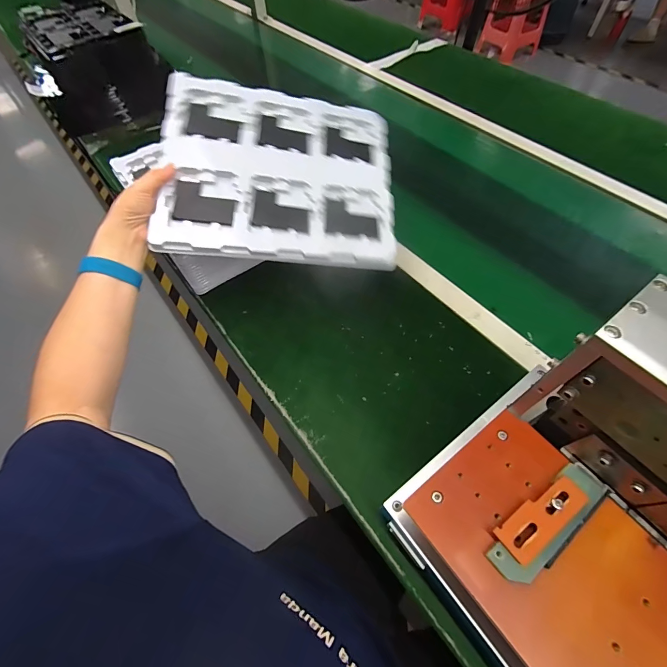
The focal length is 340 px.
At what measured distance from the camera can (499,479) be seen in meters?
0.30

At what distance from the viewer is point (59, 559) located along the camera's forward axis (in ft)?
0.57

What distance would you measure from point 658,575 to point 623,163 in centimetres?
90.6

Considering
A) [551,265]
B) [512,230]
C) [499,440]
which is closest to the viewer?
[499,440]

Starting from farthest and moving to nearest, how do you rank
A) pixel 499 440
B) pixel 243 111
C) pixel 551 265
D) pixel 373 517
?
1. pixel 551 265
2. pixel 243 111
3. pixel 373 517
4. pixel 499 440

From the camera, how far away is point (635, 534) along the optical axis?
0.874 ft

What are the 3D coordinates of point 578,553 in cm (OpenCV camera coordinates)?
(19.3, 17.3, 26.8)

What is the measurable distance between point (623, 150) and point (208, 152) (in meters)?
0.92

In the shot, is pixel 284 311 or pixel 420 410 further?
pixel 284 311

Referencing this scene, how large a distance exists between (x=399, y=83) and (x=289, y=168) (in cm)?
69.7

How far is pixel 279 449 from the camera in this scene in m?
1.11

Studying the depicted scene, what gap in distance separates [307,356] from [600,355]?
34.3cm

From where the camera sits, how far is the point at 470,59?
0.94 meters

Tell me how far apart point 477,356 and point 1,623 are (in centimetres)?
49.1

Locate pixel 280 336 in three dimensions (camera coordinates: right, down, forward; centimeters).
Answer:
(-8.1, 0.5, 51.2)

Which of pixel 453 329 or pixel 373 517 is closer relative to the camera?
pixel 373 517

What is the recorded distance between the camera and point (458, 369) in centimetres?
47.3

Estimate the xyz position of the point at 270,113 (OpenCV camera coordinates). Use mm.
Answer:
(-95, -333, 512)

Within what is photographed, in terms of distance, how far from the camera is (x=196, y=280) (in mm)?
546

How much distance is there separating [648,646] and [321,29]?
68.00 inches

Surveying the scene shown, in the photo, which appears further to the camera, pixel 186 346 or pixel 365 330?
pixel 186 346

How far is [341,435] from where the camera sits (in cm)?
43.4

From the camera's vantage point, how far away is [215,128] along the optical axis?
49.4cm
